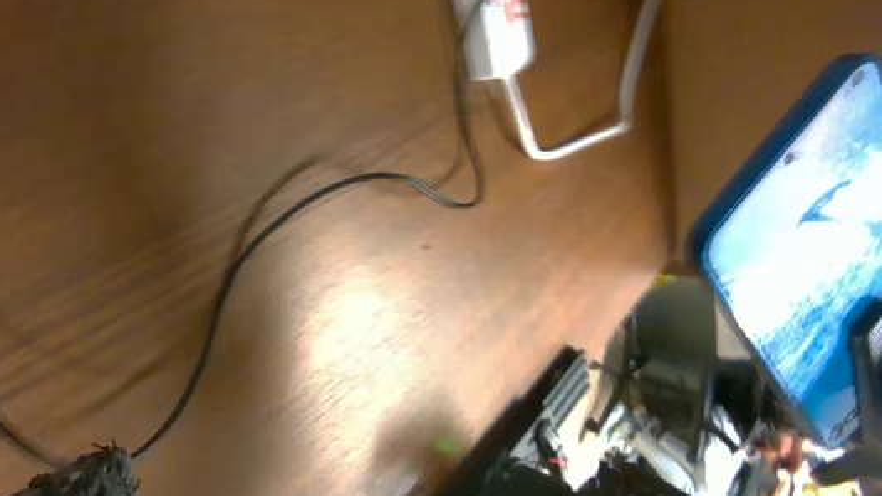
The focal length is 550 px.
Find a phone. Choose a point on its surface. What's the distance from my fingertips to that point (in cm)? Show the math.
Where the fingertips would meet: pixel (367, 487), depth: about 9.5 cm
Phone: pixel (798, 245), depth: about 17.1 cm
Ahead = object depth - fingertip depth = 17.1 - 9.5 = 7.6 cm
Right of the fingertips: about 13.6 cm
Down from the fingertips: about -4.9 cm
Distance = sqrt(ahead^2 + right^2 + down^2) = sqrt(7.6^2 + 13.6^2 + (-4.9)^2) = 16.3 cm
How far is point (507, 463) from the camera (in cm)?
55.4
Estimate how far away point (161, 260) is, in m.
0.31
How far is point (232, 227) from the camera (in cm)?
33.6
